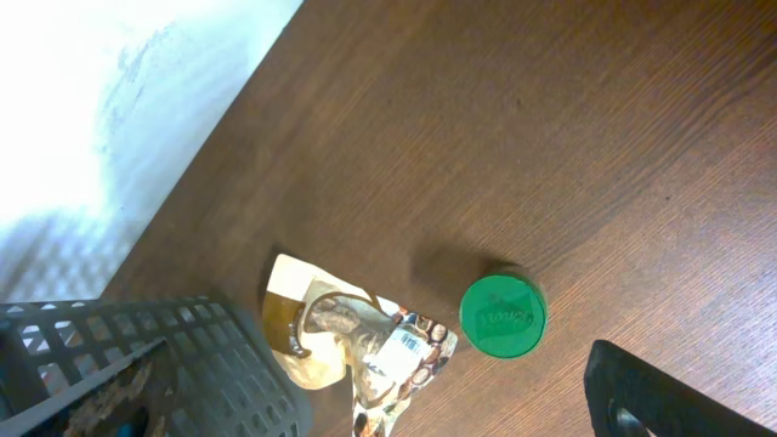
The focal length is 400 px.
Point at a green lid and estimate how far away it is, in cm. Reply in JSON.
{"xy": [503, 311], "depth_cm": 30.6}
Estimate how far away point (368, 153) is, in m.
0.442
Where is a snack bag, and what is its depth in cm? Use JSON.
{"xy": [335, 327], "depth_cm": 41.8}
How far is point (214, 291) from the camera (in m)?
0.524
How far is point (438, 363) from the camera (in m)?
0.394
